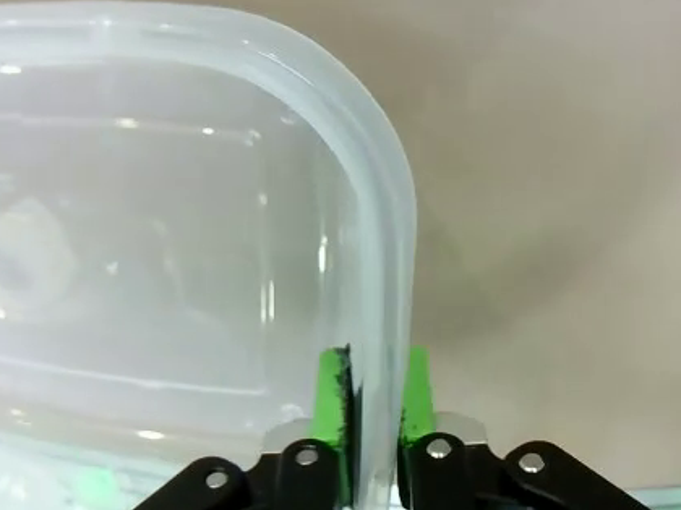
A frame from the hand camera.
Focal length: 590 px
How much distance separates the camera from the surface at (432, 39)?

Close to 16.8cm.

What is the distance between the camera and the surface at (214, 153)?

18.4cm from the camera.

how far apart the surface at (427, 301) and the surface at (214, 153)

9.1cm or so.

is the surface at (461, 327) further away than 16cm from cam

Yes.

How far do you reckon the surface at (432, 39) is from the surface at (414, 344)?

Just about 11.1cm.

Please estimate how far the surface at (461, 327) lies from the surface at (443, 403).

approx 3.8cm

